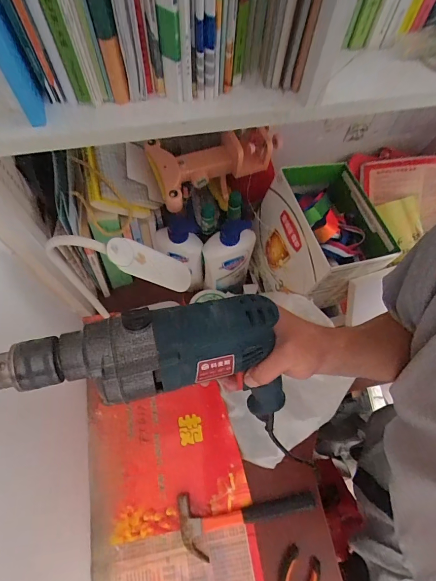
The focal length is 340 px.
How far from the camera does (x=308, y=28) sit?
0.952ft

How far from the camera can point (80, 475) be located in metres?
0.603

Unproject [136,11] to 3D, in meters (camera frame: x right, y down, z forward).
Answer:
(-0.064, -0.219, 0.263)

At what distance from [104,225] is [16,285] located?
0.166 meters

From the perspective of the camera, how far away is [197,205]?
61.4cm

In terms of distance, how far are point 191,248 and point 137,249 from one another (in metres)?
0.148

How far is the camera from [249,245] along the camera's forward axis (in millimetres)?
606

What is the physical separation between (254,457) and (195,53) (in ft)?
1.940

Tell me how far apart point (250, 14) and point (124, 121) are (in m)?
0.143

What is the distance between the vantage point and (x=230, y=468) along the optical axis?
1.982 feet

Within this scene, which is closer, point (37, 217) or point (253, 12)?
point (253, 12)

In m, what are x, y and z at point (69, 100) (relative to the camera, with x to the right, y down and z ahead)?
(-0.144, -0.184, 0.325)

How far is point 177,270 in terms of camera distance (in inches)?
19.96

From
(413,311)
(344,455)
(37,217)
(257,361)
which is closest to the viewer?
(257,361)

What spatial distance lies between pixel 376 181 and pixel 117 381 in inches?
27.13

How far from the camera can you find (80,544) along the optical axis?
1.863 ft

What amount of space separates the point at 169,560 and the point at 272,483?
8.35 inches

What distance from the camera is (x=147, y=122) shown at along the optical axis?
0.320 metres

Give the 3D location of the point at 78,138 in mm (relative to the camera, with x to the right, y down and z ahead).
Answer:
(-131, -143, 315)

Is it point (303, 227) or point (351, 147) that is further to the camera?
point (351, 147)

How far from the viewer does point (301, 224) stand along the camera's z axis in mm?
554

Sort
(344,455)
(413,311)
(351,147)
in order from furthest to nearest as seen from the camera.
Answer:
(344,455)
(351,147)
(413,311)

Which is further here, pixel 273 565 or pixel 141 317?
pixel 273 565
